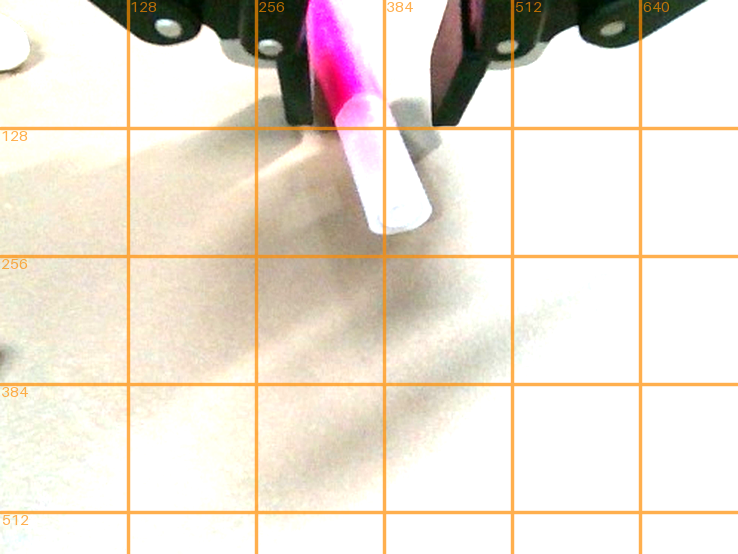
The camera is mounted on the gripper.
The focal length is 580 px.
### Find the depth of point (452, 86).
142 mm.

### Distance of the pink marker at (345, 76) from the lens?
158 mm.

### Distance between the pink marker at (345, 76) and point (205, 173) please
46 mm.

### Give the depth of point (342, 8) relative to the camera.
174 mm.

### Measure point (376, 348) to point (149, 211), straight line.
67 mm.

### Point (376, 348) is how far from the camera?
128 mm.

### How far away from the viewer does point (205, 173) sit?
150 mm.

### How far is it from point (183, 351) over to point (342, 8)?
115 mm.

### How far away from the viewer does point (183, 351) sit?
124 mm.

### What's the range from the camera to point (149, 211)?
142 mm.

